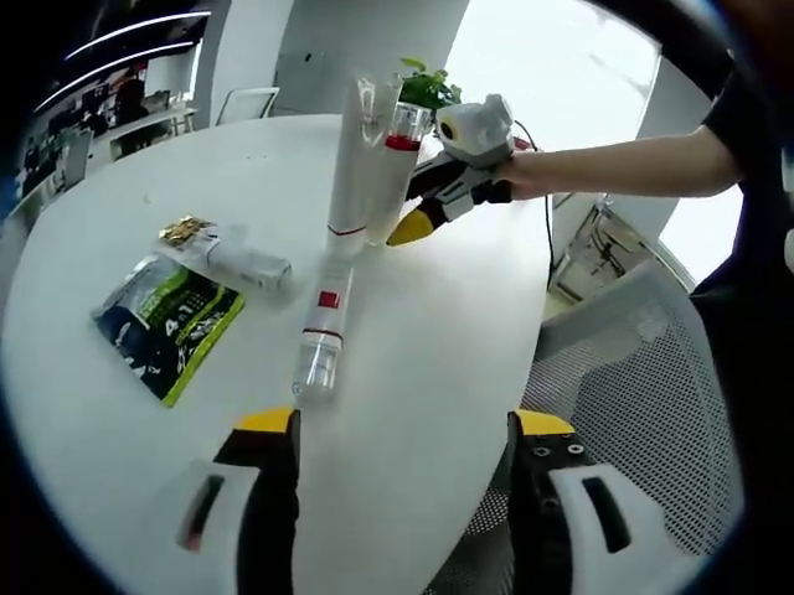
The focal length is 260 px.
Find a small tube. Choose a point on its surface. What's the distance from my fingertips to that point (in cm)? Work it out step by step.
Where the fingertips would meet: at (397, 397), depth ≈ 12.4 cm
Small tube: at (324, 331), depth ≈ 17.1 cm
Forward = object depth − fingertip depth = 17.1 − 12.4 = 4.7 cm
Right of the fingertips ≈ -5.0 cm
Down from the fingertips ≈ -2.7 cm
Total distance = √(forward² + right² + down²) = √(4.7² + (-5.0)² + (-2.7)²) = 7.4 cm
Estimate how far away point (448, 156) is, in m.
0.287
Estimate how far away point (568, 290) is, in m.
1.907
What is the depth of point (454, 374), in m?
0.208
